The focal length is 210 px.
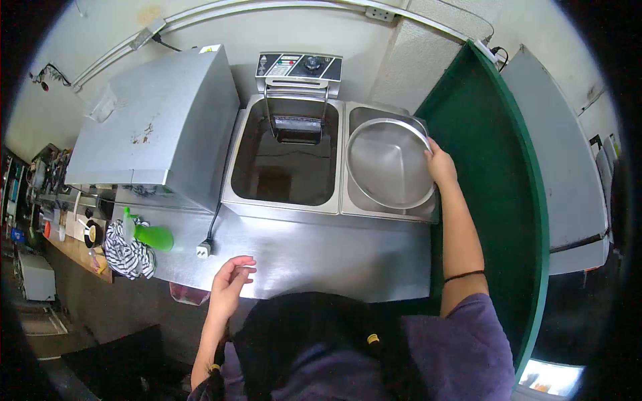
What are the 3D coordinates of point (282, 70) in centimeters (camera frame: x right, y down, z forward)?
(-8.4, -35.2, 44.4)

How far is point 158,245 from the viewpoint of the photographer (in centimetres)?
52.7

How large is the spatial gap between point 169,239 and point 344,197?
21.74 inches

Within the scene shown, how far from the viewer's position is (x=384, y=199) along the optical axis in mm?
586

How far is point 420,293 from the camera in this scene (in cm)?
56.6

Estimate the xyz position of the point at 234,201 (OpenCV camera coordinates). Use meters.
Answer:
(-0.178, -0.012, 0.437)

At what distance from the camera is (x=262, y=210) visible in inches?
22.46

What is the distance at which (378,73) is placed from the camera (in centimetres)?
71.9

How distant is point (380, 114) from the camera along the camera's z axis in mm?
529

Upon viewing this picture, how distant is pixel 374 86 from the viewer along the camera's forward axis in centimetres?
70.9

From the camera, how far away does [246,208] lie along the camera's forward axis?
22.10 inches

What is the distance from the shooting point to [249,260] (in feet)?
1.228

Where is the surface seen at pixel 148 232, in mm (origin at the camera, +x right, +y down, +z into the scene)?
(-572, 90, 535)

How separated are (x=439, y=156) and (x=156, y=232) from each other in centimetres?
87.4
